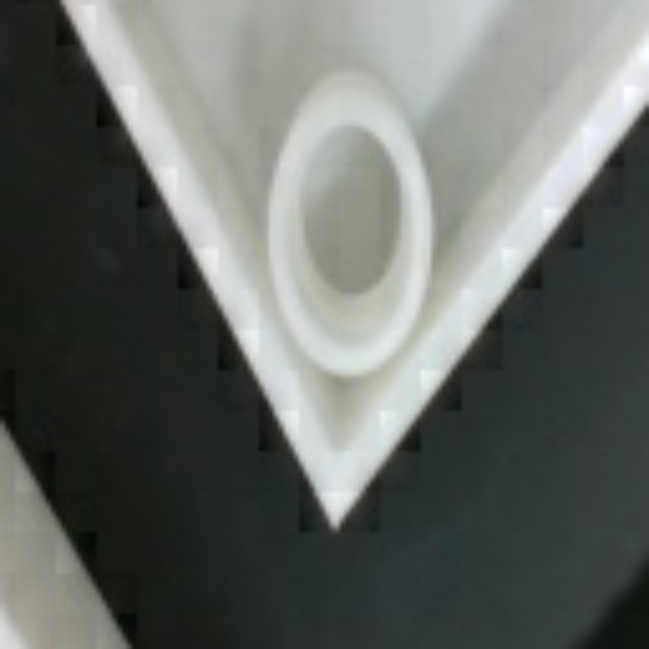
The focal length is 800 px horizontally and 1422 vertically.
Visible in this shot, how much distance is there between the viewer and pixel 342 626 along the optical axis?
199 millimetres

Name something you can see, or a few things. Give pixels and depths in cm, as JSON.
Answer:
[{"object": "round socket", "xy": [352, 225], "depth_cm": 18.2}]

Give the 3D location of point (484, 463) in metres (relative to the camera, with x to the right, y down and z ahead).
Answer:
(0.039, 0.019, 0.191)

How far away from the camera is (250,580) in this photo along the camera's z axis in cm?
19.7

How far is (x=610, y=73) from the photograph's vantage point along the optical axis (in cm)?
15.2

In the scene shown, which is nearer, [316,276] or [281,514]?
[316,276]

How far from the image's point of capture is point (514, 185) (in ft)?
0.539

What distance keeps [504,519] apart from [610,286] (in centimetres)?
4.1

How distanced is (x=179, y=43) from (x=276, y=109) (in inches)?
0.86

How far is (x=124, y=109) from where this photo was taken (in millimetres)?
150

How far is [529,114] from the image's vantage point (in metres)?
0.176

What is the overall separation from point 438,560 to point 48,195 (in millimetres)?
102

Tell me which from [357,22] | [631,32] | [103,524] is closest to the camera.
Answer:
[631,32]

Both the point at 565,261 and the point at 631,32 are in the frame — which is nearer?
the point at 631,32

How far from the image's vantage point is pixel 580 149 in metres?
0.149

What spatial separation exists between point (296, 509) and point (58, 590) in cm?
5.4

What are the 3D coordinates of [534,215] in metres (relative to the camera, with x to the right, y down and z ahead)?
(0.040, -0.012, 0.151)

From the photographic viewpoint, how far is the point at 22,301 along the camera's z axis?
0.188 m
